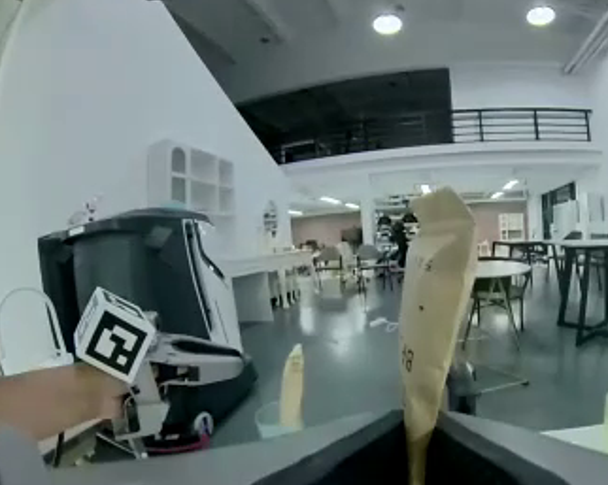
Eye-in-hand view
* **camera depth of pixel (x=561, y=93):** 433 cm
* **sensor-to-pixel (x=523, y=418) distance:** 85 cm
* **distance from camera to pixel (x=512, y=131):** 496 cm
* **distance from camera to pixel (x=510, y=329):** 185 cm
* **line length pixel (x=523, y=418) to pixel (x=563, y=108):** 693 cm
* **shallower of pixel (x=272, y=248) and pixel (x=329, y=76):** Pixel (x=272, y=248)
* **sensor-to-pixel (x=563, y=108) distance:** 427 cm
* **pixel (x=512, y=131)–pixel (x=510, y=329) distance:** 532 cm
